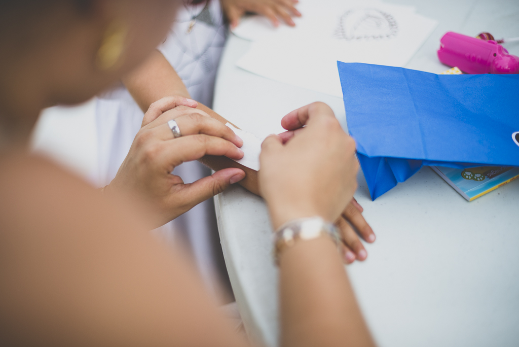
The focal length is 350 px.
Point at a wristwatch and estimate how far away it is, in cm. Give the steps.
Position in the image: (302, 233)
Edge pixels: (274, 241), (333, 224)
Size in pixels = sqrt((333 - 274)^2 + (241 - 224)^2) = 61 px
Actual size ≈ 5.4 cm
Distance from the camera = focal length * actual size / size in pixels = 350 * 5.4 / 61 = 31.0 cm
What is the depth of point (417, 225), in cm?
36.6
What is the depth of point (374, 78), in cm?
44.5
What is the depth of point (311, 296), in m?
0.28
